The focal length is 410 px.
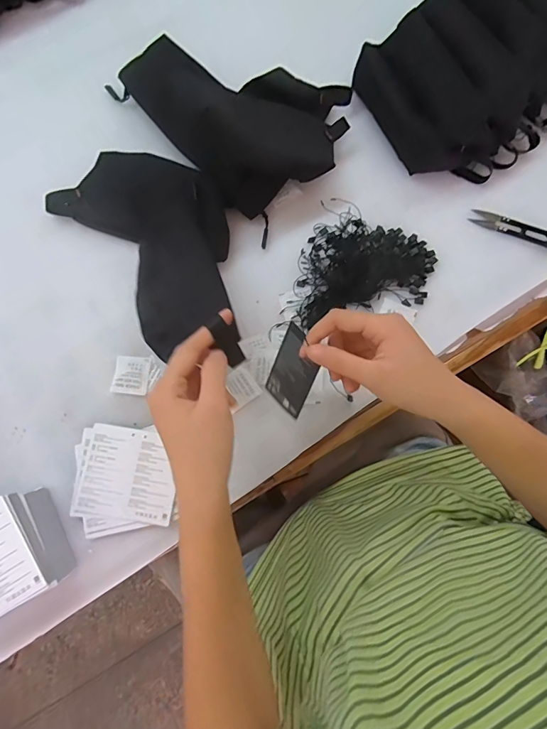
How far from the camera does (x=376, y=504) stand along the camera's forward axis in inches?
16.85

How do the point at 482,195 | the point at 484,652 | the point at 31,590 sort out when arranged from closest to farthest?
the point at 484,652
the point at 31,590
the point at 482,195

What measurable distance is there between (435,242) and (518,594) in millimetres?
373

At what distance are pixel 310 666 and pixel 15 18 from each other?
0.848 m

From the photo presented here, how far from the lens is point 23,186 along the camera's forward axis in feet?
1.639

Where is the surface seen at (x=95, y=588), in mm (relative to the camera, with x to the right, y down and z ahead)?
(-185, 233, 423)

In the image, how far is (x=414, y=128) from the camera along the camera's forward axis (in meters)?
0.480

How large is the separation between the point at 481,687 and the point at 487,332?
36.0 centimetres

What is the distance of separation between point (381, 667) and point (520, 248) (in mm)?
465

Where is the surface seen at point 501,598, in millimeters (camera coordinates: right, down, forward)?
(146, 150, 261)

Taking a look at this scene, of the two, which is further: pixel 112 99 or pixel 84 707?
pixel 84 707

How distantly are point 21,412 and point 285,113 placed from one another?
44.9 centimetres

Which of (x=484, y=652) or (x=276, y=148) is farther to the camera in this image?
(x=276, y=148)

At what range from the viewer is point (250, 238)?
490 millimetres

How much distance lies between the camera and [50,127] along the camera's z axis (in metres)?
0.519

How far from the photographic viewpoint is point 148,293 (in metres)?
0.392

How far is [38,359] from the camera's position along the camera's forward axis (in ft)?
1.510

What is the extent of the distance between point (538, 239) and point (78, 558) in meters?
0.629

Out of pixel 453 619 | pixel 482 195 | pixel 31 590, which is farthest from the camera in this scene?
pixel 482 195

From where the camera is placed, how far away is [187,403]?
0.958 feet

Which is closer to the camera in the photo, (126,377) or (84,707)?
(126,377)

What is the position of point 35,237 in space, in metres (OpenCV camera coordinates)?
(-0.286, -0.152, 0.488)

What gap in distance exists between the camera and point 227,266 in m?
0.486
